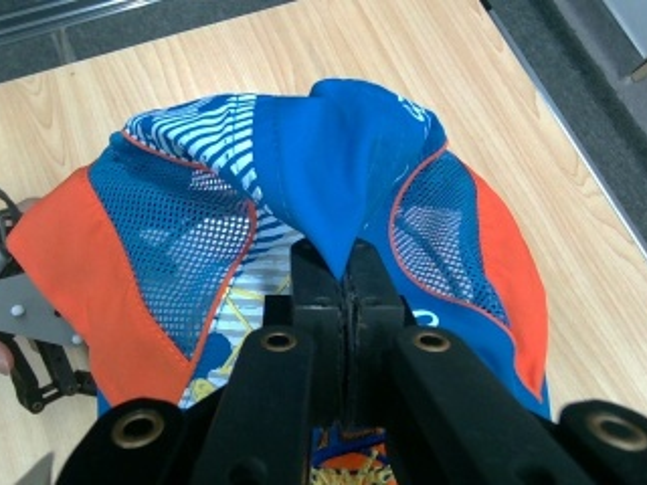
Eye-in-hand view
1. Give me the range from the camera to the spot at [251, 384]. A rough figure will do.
Close to 6 cm.
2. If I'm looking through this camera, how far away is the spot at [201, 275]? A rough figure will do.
It's roughly 12 cm from the lens.
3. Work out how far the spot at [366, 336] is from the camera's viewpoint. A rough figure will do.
Close to 8 cm.
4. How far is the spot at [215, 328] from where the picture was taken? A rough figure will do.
Close to 12 cm.
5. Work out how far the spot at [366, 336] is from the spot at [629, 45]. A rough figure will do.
158 cm or so.
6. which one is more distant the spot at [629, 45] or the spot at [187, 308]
The spot at [629, 45] is the farther one.
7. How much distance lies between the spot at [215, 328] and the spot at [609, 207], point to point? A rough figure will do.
Close to 47 cm.
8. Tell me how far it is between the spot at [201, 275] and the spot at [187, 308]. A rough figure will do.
That's roughly 1 cm.
